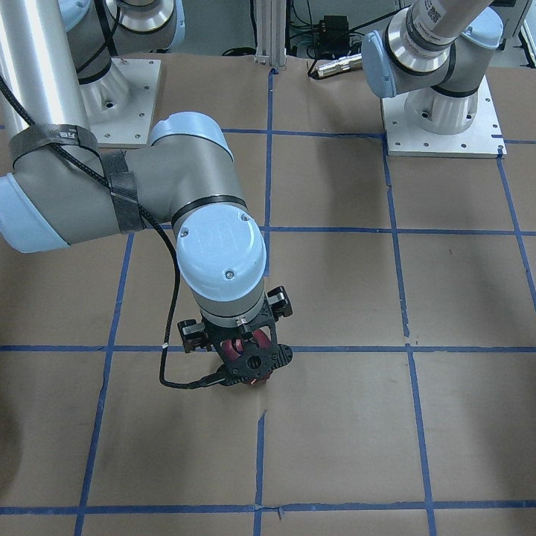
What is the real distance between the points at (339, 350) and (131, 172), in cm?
48.8
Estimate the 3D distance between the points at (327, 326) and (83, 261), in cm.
44.6
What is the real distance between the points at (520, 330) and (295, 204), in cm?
46.7
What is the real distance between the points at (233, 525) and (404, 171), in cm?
71.4
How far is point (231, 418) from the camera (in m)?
0.794
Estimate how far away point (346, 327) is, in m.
0.874
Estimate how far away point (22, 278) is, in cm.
89.8
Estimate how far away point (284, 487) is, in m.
0.747
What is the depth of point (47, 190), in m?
0.464
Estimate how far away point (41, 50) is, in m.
0.488
